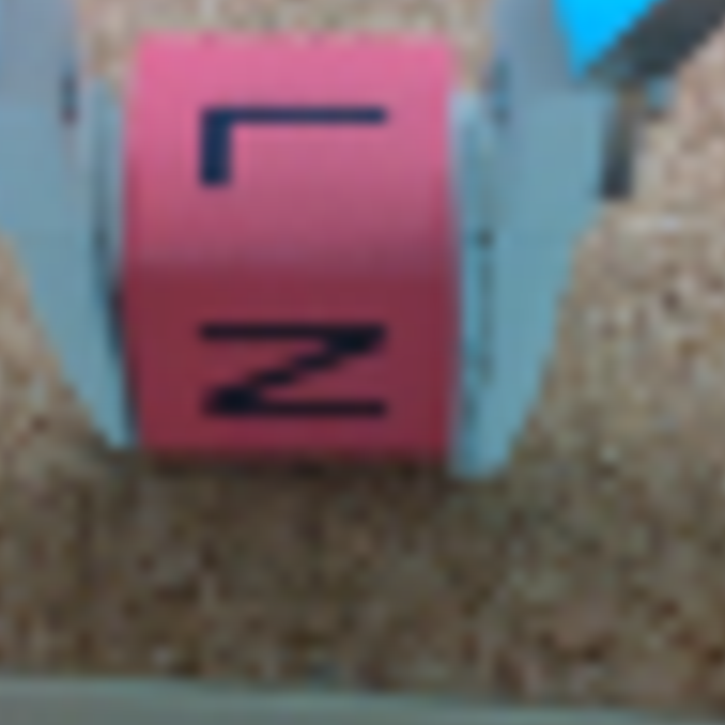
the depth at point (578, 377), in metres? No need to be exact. 0.20 m
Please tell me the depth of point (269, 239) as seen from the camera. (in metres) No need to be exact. 0.17 m
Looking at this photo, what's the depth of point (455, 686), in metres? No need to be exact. 0.17 m
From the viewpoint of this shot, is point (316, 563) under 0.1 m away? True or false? False
